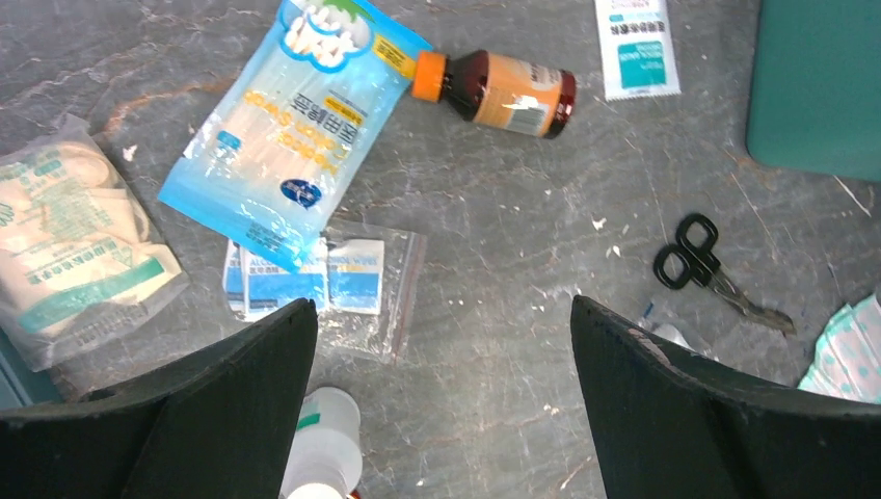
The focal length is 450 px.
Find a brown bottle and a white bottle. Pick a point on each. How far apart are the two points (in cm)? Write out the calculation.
Brown bottle: at (509, 94), depth ≈ 27.0 cm
White bottle: at (322, 472), depth ≈ 21.4 cm
Gap across the image ≈ 22.3 cm
Depth gap = 27.0 − 21.4 = 5.6 cm
Distance = √(gap across the image² + depth gap²) = √(22.3² + 5.6²) = 23.0 cm
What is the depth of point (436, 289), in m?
0.313
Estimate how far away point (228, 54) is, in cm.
27.9
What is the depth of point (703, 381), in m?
0.078
